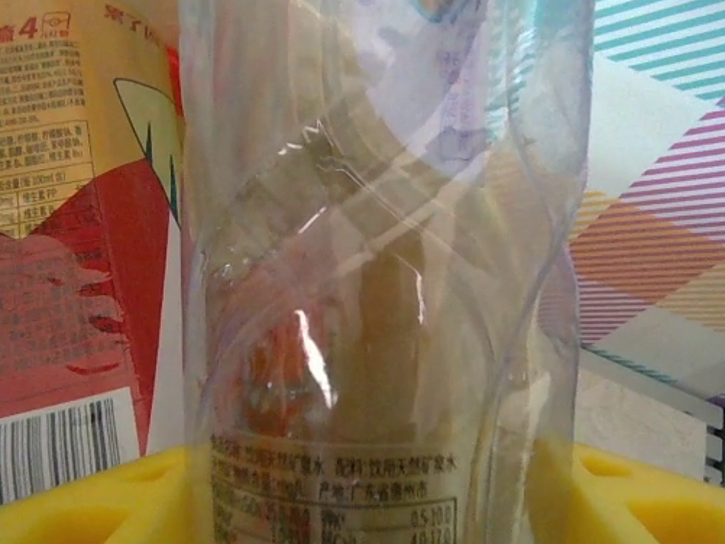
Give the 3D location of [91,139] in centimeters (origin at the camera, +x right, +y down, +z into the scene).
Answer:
(-6.1, -3.0, 12.7)

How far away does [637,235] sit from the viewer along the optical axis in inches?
15.22

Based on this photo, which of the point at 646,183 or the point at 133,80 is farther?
the point at 646,183

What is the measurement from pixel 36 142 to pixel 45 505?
0.274 ft

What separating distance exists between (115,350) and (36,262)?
0.080 ft

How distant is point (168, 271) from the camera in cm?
12.3

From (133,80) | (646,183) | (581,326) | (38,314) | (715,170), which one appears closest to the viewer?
(38,314)

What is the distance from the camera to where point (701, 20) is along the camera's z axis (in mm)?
257

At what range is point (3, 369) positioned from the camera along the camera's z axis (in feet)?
0.341

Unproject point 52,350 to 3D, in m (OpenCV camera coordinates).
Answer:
(-0.058, 0.015, 0.107)

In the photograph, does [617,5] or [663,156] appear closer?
[617,5]

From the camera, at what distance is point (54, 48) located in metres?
0.135

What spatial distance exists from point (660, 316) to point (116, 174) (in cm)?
44.3

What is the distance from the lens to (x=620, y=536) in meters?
0.062

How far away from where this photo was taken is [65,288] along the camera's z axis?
0.368 ft

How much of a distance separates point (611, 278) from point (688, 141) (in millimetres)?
145

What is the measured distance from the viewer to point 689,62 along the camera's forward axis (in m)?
0.275

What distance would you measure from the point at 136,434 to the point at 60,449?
0.013 metres

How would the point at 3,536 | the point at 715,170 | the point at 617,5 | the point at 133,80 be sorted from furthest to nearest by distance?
the point at 715,170 > the point at 617,5 > the point at 133,80 > the point at 3,536

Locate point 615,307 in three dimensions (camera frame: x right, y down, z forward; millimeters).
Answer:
(207, 29, 463)

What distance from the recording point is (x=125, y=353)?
110 millimetres

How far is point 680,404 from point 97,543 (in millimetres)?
553

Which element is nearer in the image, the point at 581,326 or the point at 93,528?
the point at 93,528
